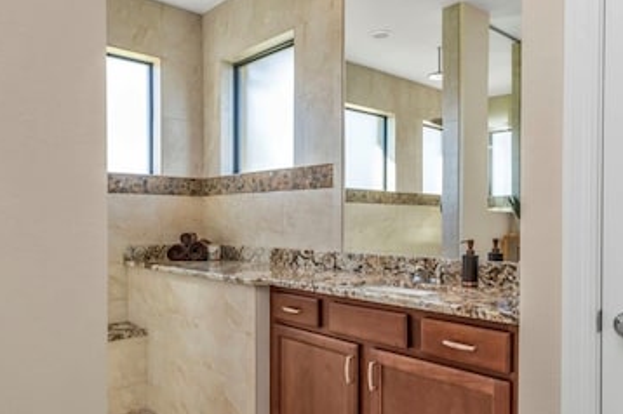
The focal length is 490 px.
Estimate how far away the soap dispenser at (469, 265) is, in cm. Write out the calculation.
Endpoints: (469, 238), (469, 287)
Real size ~ 21.1 cm
Size in pixels = 287 - 238 = 49 px
Distance from the camera = focal length * real size / size in pixels = 490 * 21.1 / 49 = 211.0 cm
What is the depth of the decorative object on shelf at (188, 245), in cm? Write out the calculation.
Endpoints: (166, 252), (209, 252)
Real size ~ 31.8 cm
Size in pixels = 209 - 166 = 43 px
Distance from the camera = focal length * real size / size in pixels = 490 * 31.8 / 43 = 362.4 cm
